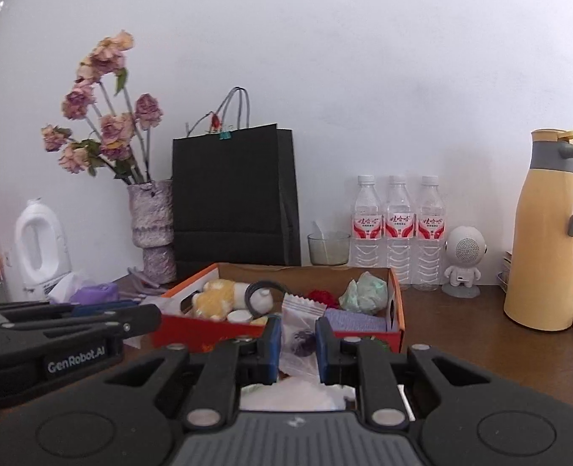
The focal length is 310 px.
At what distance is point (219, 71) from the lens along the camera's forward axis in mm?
670

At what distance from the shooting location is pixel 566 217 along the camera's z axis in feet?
1.043

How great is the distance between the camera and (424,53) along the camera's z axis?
0.532m

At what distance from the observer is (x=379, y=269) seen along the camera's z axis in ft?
1.683

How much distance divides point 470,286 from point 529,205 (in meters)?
0.219

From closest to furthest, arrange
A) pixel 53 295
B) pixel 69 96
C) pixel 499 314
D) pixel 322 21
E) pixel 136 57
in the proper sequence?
pixel 53 295 → pixel 499 314 → pixel 69 96 → pixel 322 21 → pixel 136 57

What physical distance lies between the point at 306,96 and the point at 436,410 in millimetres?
659

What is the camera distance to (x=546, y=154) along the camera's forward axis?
347mm

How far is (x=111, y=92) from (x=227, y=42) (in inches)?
15.34

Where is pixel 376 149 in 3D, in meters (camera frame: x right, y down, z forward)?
(0.181, -0.171, 0.604)

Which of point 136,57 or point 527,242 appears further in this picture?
point 136,57

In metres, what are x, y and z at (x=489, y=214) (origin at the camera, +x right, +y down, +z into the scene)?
(0.419, -0.043, 0.555)

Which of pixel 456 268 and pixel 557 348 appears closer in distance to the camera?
pixel 557 348

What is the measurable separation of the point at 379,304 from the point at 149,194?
1.719 ft

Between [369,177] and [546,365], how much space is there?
1.477ft

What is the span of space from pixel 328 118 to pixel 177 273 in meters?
0.462

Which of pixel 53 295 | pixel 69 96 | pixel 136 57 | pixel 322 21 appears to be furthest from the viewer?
pixel 136 57

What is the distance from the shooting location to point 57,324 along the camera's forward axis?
10.3cm

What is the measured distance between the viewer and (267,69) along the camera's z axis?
2.091 feet

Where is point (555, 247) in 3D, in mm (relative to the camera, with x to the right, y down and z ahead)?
(394, 14, 336)

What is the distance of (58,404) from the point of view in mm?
48

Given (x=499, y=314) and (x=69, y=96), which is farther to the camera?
(x=69, y=96)

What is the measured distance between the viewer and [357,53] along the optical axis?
1.887ft
